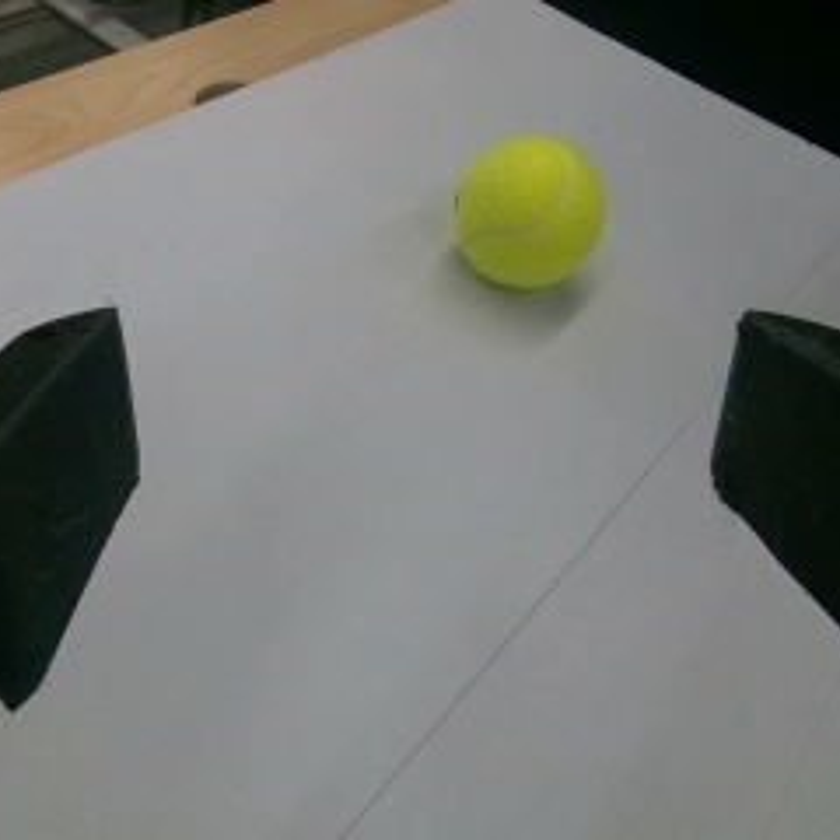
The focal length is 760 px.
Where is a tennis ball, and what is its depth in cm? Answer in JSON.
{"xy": [530, 201], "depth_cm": 31.0}
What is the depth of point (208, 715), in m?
0.221
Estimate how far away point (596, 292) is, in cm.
36.6
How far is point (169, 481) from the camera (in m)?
0.267
